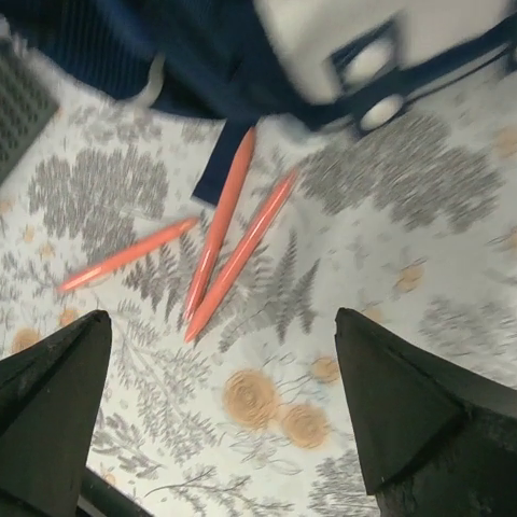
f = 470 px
Q: What's the along-axis gap between the gripper tips and the orange-red pen near <231, 193> (centimetres)?
A: 17.2
Q: How far must you still advance to be level with the orange pen near <173, 231> (centimetres)?
A: 16.4
Q: Which direction, left or right, aligns the end effector with the orange pen near <173, 231>?
A: left
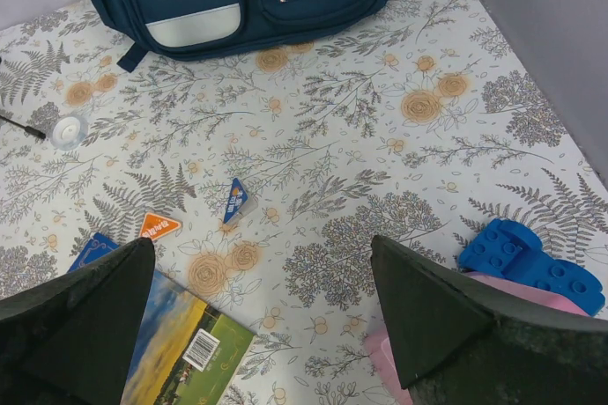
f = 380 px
Q: What's the along-axis gap between the gripper tips and the barcode (centimetres)?
A: 3.9
Q: How far must you still advance to be level with the bag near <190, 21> (centimetres)?
A: 34.7
Q: Which direction, left or right, aligns the end effector with the barcode?
A: left
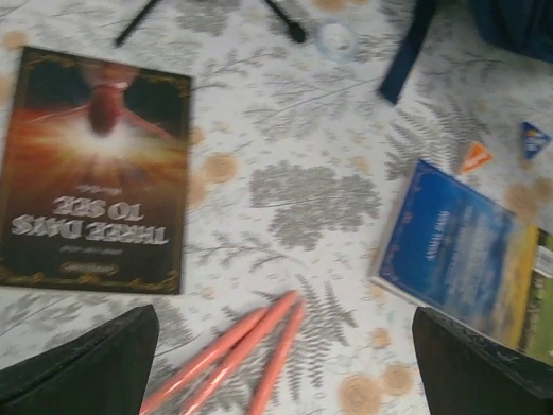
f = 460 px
Q: What's the along-axis gap between the gripper tips and the barcode (centimetres)?
A: 22.5
Q: How far must you still advance to be level with the book near <91, 188> (centimetres)?
A: 20.1
Q: Which direction, left or right, aligns the end effector with the book near <91, 188>?
A: left
